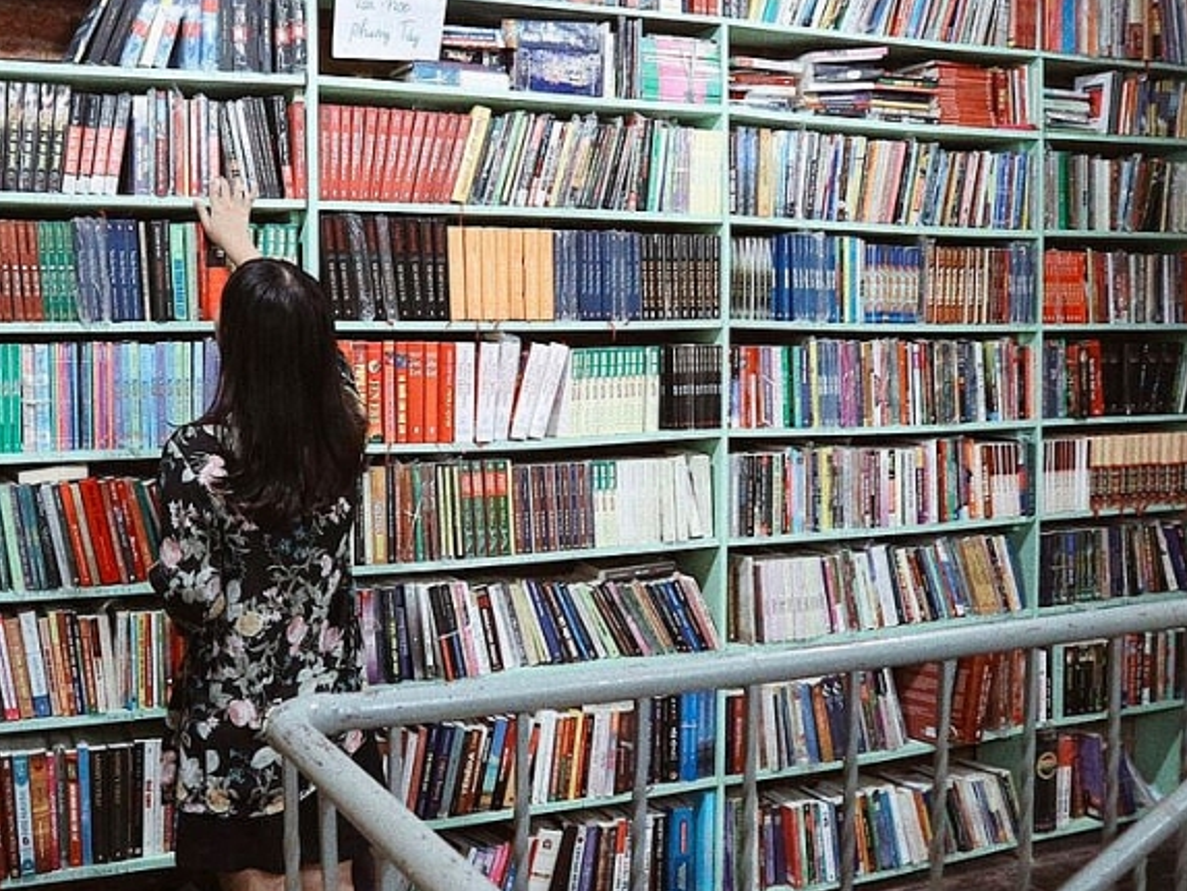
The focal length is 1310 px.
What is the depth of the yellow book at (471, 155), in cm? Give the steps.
Opposite edges: (482, 106), (460, 204)
Actual size ≈ 23.1 cm
Size in the image = √((482 − 460)² + (204 − 106)²) = 100 px
Distance from the camera = focal length × actual size ÷ size in the image = 1310 × 23.1 ÷ 100 = 302.6 cm
